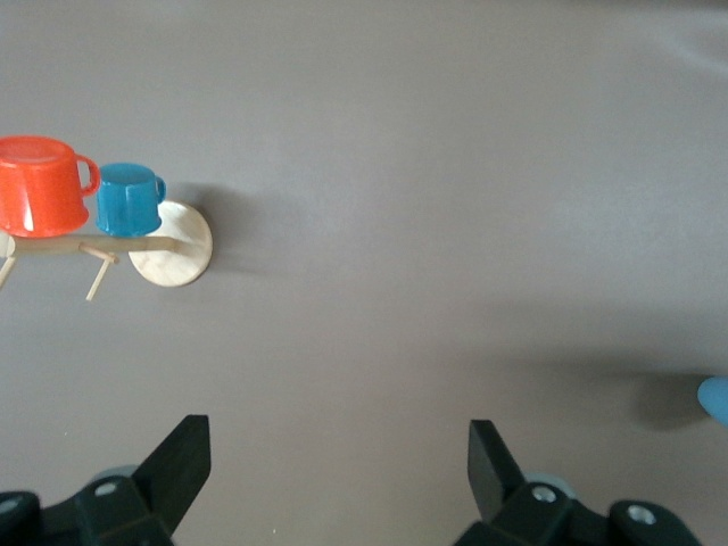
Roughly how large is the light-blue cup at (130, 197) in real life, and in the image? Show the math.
True size ≈ 9.1 cm
Endpoints: (127, 237), (134, 163)
Size in the image = √((134 − 127)² + (237 − 163)²) = 74 px
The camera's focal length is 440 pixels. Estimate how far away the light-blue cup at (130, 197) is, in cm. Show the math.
Depth = focal length × true size / size in the image = 440 × 9.1 / 74 = 54.1 cm
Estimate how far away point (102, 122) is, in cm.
67.0
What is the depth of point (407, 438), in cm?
67.1
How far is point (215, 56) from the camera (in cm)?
64.9
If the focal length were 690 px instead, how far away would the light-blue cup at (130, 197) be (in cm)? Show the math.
Depth = focal length × true size / size in the image = 690 × 9.1 / 74 = 84.9 cm
